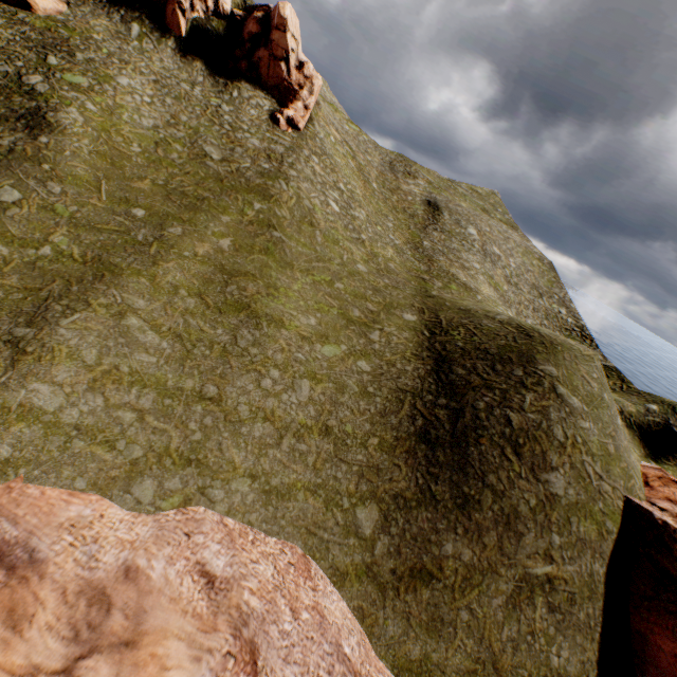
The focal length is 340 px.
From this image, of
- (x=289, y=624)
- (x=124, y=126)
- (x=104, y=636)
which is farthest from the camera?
(x=124, y=126)

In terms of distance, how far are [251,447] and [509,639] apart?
1483 cm

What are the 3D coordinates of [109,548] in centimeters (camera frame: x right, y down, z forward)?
(-807, 740, 1193)

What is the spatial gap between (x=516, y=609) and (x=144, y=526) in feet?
56.6

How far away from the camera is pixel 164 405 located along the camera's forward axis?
16.2 meters

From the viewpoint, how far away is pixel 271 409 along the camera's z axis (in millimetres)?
18359

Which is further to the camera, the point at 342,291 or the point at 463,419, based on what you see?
the point at 342,291

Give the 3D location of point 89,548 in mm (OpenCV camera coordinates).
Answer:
(-8699, 7332, 11820)

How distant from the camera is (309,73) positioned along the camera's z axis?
39094 mm

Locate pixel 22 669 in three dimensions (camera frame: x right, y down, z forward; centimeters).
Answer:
(-925, 968, 991)

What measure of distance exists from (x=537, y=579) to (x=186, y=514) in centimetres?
1716

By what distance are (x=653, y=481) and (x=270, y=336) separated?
2781cm

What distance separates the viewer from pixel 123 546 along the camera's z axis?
12.0 m

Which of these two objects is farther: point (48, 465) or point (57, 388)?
point (57, 388)

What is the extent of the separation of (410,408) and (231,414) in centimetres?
1054

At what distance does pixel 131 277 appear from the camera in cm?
1925

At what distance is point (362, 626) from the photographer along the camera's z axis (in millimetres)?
14406

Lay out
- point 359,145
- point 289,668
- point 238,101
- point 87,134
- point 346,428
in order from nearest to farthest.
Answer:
point 289,668 → point 346,428 → point 87,134 → point 238,101 → point 359,145

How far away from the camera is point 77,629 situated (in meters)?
10.7

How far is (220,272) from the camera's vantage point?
2244 cm

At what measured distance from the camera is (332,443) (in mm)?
18656

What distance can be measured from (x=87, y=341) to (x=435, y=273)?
101ft

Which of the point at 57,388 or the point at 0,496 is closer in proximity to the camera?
the point at 0,496
